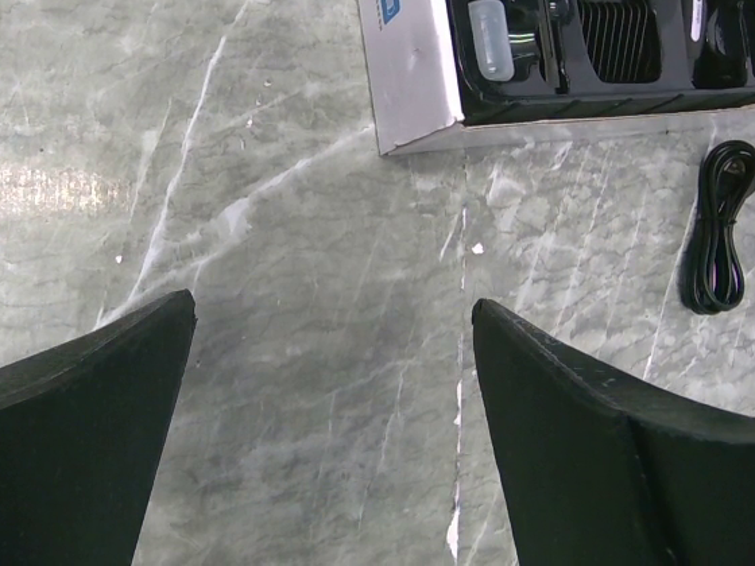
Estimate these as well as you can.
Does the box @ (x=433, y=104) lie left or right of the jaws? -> Right.
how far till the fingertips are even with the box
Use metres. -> 0.083 m.
